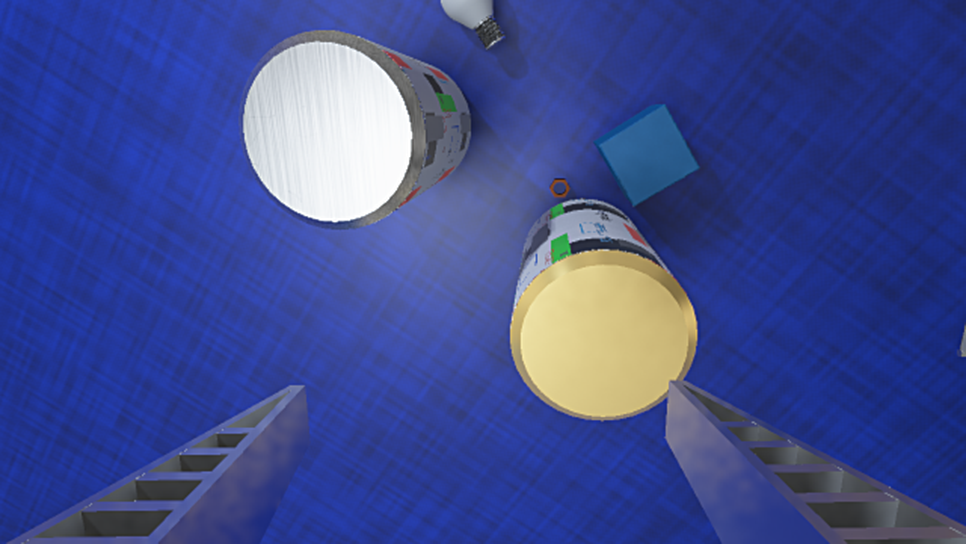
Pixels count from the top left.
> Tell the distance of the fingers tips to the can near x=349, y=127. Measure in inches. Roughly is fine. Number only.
4
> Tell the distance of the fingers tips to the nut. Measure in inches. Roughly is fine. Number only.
7
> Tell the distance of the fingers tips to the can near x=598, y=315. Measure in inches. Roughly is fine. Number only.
3
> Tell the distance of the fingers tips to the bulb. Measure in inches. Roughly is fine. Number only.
8
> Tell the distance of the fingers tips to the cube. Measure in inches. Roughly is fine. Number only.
7
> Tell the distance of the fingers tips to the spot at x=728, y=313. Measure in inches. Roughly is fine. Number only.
9
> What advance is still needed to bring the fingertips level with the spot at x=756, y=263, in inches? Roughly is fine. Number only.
7
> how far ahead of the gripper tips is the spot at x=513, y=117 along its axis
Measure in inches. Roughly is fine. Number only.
7
